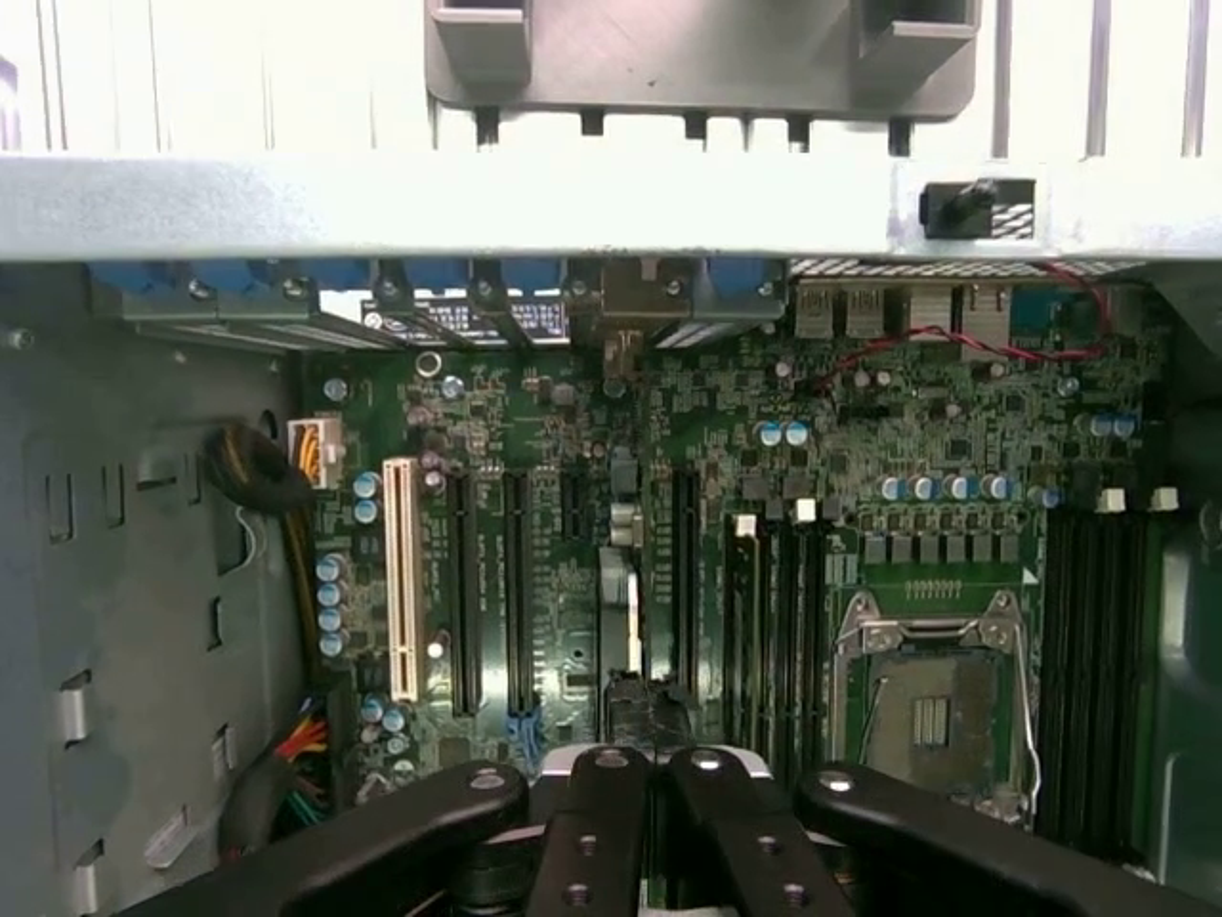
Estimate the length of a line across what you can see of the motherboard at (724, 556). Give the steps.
True span ≈ 30.9 cm
Endpoints: (317, 559), (1142, 553)
Apparent span = √((1142 − 317)² + (559 − 553)²) = 825 px
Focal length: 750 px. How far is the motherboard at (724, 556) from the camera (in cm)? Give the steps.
Distance from the camera = focal length × true span ÷ apparent span = 750 × 30.9 ÷ 825 = 28.1 cm
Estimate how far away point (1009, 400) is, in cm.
27.9
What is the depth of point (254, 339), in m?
0.21
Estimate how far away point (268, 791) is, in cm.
22.2
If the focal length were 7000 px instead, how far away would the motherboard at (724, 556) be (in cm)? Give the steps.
Distance from the camera = focal length × true span ÷ apparent span = 7000 × 30.9 ÷ 825 = 262.2 cm
